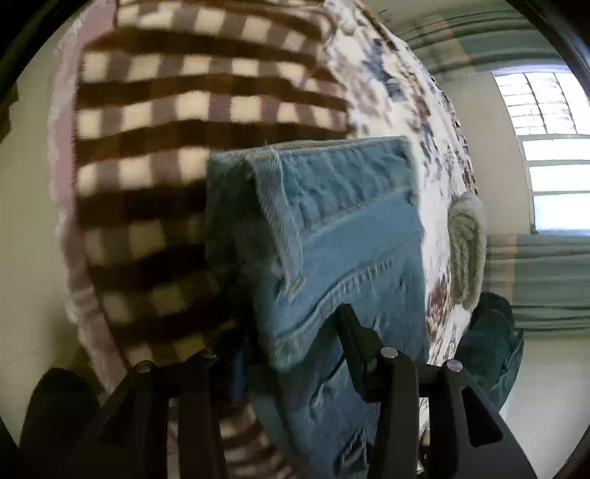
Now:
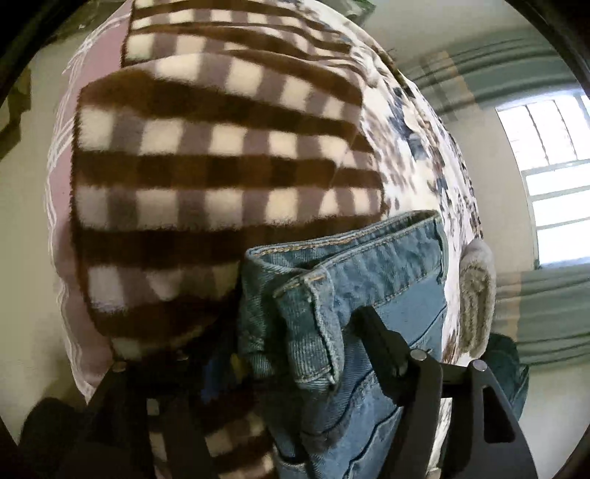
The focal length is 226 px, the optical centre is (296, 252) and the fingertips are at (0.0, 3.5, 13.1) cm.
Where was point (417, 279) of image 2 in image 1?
[385, 190]
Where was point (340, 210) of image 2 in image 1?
[299, 119]
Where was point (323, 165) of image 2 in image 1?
[280, 82]
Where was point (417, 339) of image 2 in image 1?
[391, 252]
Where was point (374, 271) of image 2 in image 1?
[341, 172]
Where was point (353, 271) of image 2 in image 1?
[318, 167]
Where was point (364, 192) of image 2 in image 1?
[326, 111]
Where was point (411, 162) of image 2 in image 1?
[387, 101]
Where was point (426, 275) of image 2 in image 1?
[395, 188]
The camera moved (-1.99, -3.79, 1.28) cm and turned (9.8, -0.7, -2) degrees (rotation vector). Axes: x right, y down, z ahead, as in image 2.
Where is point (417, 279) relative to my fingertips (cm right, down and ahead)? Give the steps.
Match in image 1: (385, 190)
Lens distortion: too large to triangulate
Depth by eye ≈ 14.1 cm
Right of the camera ≈ 8.4 cm
Down from the camera ≈ 1.9 cm
From the fingertips = (right, down, depth) - fingertips = (8.4, 1.9, 14.1) - (0.0, 3.5, 13.1) = (8.4, -1.6, 1.0) cm
Is that point where the fingertips would close? no
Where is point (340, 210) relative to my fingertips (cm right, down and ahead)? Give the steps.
Match in image 1: (299, 119)
Lens distortion: too large to triangulate
Depth by eye ≈ 12.8 cm
Right of the camera = (x - centre x) · depth / focal length = (340 - 296) · 12.8 / 226 = 2.5 cm
Down from the camera = (y - centre y) · depth / focal length = (210 - 252) · 12.8 / 226 = -2.4 cm
From the fingertips = (right, down, depth) - fingertips = (2.5, -2.4, 12.8) - (0.0, 3.5, 13.1) = (2.5, -5.9, -0.3) cm
Is that point where the fingertips would close? no
